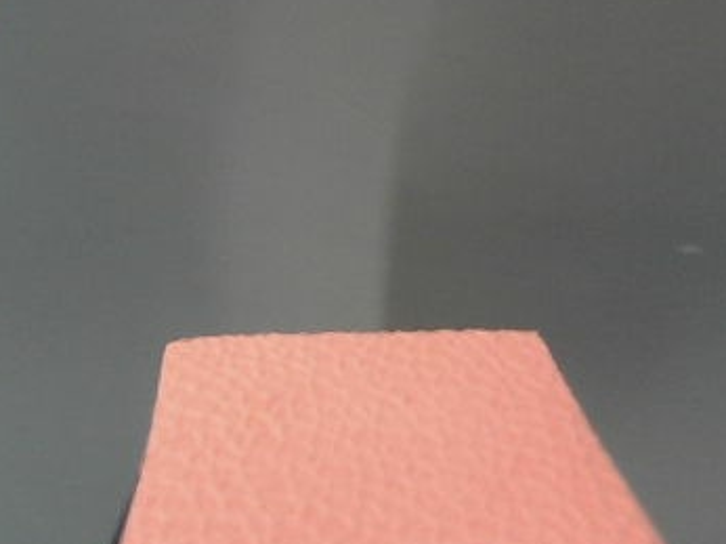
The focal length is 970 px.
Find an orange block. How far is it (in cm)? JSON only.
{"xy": [397, 492], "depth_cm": 11.4}
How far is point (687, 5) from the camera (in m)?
0.22
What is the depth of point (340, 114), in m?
0.22
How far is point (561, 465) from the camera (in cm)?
12.0
